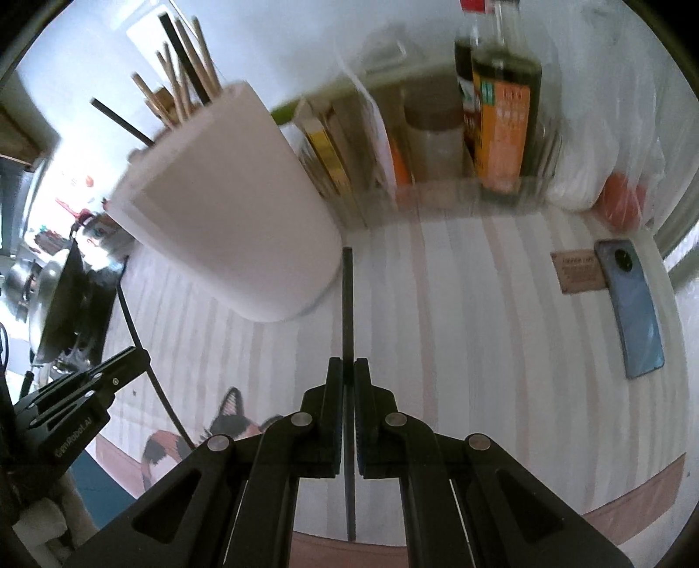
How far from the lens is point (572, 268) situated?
0.205 metres

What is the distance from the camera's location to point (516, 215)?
0.805 feet

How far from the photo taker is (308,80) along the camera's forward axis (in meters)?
0.252

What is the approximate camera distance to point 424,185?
251 millimetres

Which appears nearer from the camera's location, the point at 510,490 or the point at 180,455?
the point at 510,490

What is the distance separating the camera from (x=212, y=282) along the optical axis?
19.5 cm

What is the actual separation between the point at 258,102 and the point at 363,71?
15.5 cm

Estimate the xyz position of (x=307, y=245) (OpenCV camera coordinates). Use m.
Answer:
(-0.037, -0.042, 0.222)

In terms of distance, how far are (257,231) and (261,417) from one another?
0.587 ft

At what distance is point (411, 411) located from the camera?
206mm

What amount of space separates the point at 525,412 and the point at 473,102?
30.0 cm

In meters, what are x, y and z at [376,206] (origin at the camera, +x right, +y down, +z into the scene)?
(0.029, -0.098, 0.283)

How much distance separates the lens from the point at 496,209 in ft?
0.830

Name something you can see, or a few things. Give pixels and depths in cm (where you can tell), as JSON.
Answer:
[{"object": "blue phone", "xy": [629, 306]}, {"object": "holder", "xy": [227, 210], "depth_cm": 15.3}]

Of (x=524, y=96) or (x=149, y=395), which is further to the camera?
(x=149, y=395)

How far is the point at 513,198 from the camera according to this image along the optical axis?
24.0cm
